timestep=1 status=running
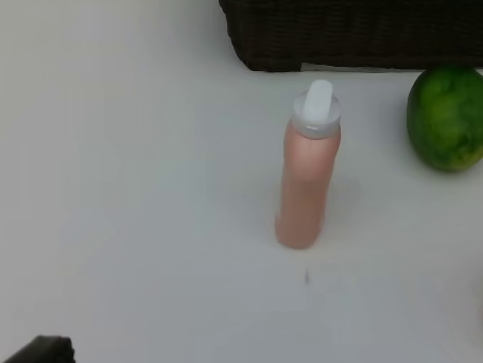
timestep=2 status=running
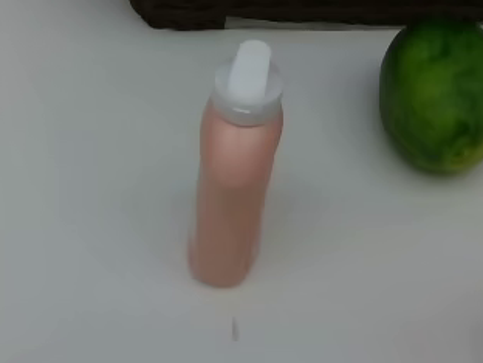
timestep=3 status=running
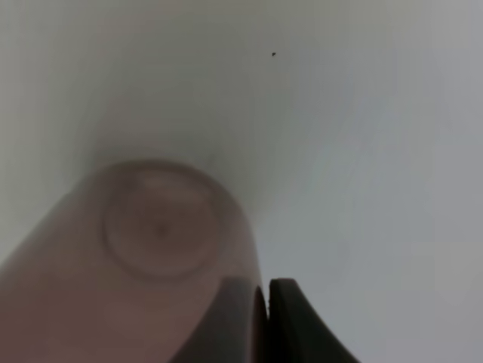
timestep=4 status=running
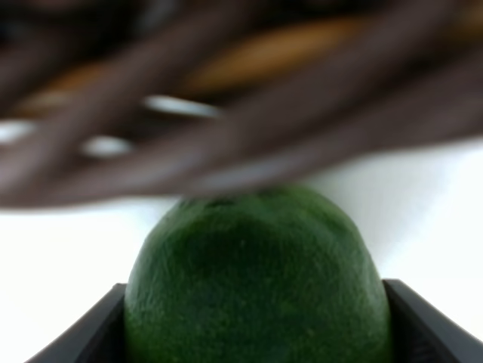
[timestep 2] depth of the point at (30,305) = 417 mm.
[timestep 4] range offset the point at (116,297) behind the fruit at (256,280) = 27 mm.
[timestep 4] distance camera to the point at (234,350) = 80 mm.
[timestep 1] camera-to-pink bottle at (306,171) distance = 366 mm.
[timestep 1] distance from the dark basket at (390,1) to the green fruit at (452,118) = 100 mm.
